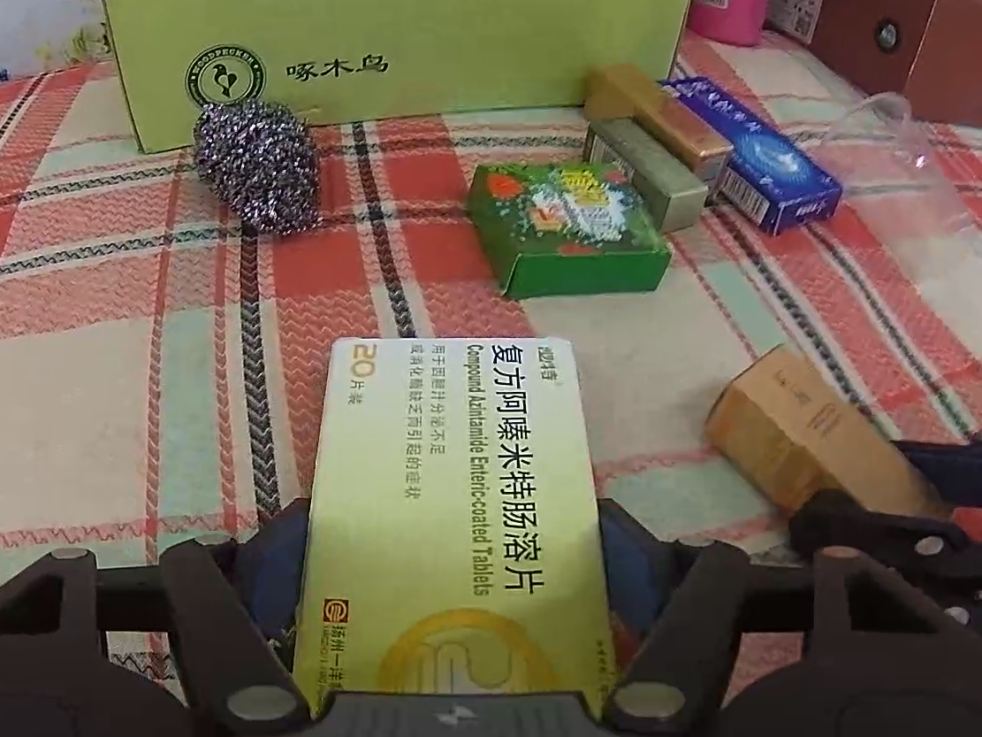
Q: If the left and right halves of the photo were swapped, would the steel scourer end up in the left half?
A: No
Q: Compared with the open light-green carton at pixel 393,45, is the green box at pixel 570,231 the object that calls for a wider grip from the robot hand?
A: No
